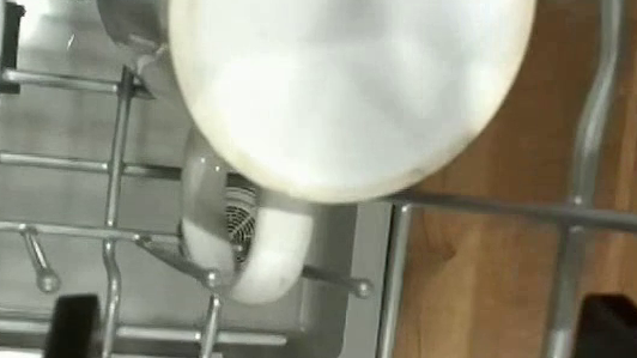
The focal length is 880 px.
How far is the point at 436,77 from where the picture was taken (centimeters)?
19.4
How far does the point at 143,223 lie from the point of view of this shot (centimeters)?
67.0
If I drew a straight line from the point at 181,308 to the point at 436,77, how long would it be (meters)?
0.511
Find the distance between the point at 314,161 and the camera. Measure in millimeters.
190
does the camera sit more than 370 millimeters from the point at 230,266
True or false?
false
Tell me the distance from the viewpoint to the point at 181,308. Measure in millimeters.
673
